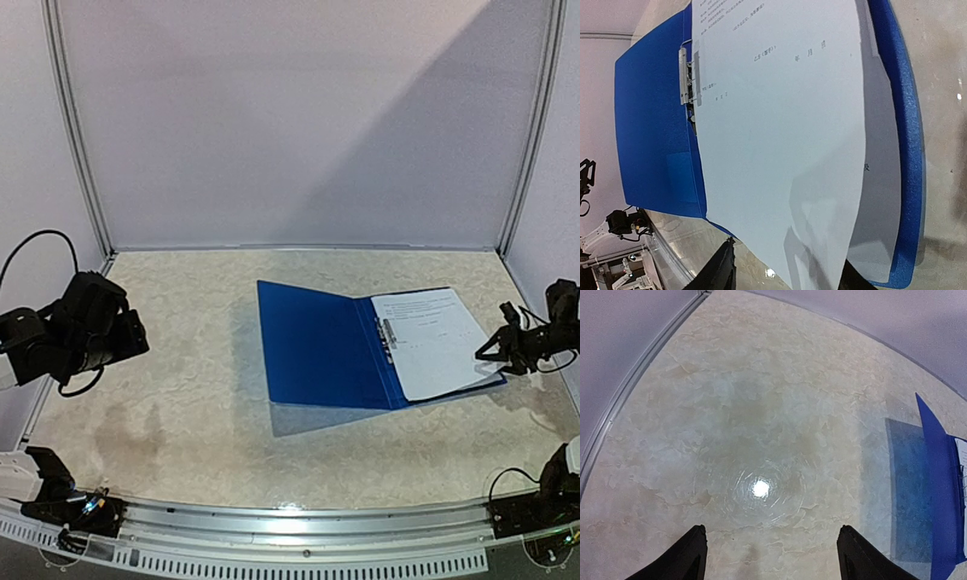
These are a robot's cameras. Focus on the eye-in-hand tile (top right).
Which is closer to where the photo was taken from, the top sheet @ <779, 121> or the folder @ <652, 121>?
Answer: The top sheet
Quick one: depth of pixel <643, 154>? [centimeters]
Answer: 30.0 cm
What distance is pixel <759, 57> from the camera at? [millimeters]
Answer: 155 mm
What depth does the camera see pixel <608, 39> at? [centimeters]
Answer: 62.5 cm
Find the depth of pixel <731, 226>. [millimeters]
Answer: 206 mm
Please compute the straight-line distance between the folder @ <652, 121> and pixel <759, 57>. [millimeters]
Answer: 224 mm
